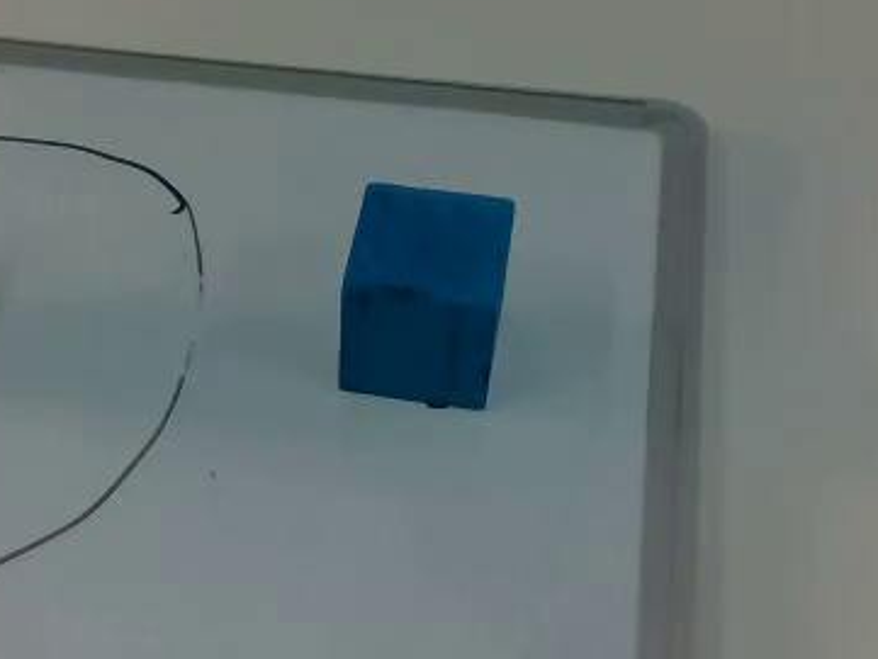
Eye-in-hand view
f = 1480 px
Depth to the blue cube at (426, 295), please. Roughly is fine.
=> The blue cube at (426, 295) is at a depth of 46 cm.
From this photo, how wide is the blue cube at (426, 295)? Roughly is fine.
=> The width of the blue cube at (426, 295) is 5 cm.
